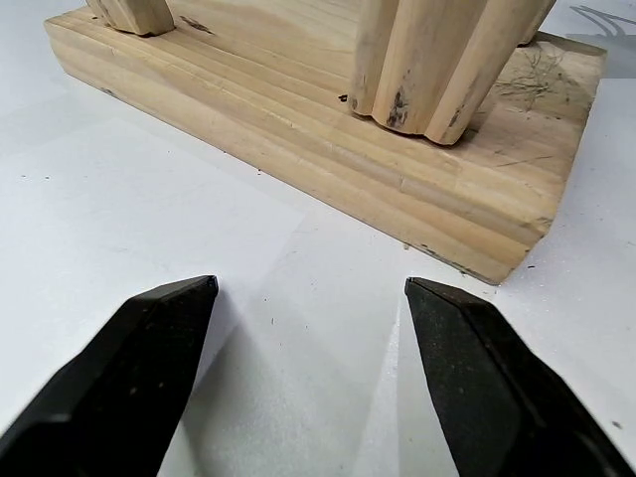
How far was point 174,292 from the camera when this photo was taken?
0.076 m

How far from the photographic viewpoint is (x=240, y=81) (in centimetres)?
12.9

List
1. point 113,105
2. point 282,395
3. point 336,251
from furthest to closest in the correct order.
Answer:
point 113,105, point 336,251, point 282,395

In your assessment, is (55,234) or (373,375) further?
(55,234)

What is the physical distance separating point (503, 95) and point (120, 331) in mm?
161

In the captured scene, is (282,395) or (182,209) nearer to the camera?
(282,395)

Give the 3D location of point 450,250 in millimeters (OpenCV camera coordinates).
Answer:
(48, -4, 109)

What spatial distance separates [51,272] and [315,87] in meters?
0.124

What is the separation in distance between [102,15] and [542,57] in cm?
22.8

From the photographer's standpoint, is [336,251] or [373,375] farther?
[336,251]

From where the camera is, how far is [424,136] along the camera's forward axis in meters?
0.108

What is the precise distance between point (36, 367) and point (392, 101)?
0.458 feet

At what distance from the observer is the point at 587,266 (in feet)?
0.380

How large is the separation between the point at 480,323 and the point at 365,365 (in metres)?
0.040

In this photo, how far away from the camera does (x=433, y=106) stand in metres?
0.098

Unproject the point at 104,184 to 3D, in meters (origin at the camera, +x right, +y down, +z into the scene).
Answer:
(-0.096, -0.034, 0.136)

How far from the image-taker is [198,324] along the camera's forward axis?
0.263 ft

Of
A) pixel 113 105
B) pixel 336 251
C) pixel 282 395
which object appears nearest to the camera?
pixel 282 395

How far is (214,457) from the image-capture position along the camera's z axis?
78 millimetres

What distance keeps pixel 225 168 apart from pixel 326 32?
98mm

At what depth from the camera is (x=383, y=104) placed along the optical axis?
0.104 metres

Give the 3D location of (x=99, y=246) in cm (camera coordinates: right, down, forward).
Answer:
(-8.3, -0.5, 11.6)

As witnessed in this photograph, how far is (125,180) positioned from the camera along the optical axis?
0.138m
